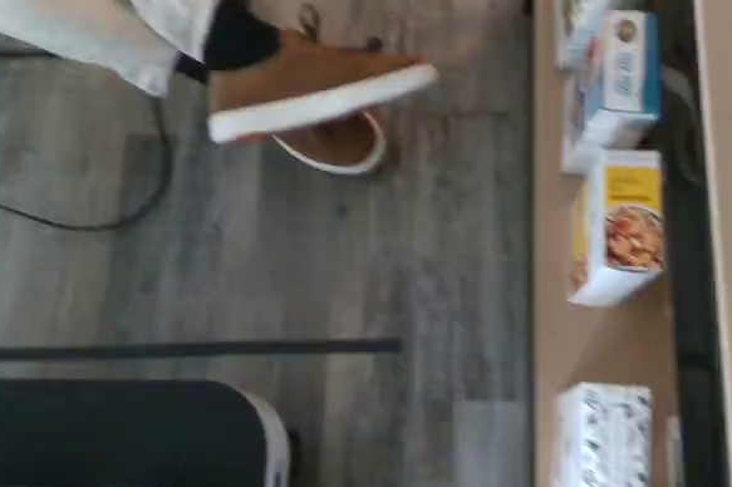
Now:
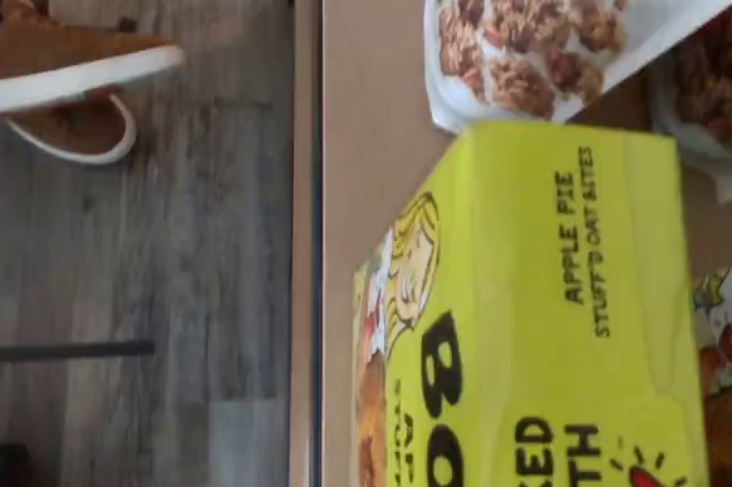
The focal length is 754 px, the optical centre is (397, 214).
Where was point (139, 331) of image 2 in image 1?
[388, 330]
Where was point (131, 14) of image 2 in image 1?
[378, 33]
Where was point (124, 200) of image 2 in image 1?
[373, 207]
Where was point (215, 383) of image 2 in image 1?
[458, 383]
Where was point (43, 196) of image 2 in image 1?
[304, 203]
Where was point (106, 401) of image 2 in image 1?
[360, 393]
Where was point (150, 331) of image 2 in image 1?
[397, 330]
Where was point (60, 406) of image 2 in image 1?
[322, 394]
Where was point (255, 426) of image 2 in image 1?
[497, 427]
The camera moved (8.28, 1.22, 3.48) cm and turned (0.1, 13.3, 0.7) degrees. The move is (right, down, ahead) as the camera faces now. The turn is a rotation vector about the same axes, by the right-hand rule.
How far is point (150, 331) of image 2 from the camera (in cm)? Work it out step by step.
Same point in image 1: (397, 330)
Lens distortion: small
Without the rotation = (397, 330) rotated by (-0.1, -13.3, -0.7) degrees = (220, 336)
Parallax in x = 220 - 150 = 70 px
Pixels from centre = 220 - 397 = -177 px
Depth = (focal length · move right - pixels from centre · move ahead) / parallax = (754 · 8.28 - (-177) · 3.48) / 70 = (6243.12 - (-615.96)) / 70 = 6859.08 / 70 = 98.0 cm
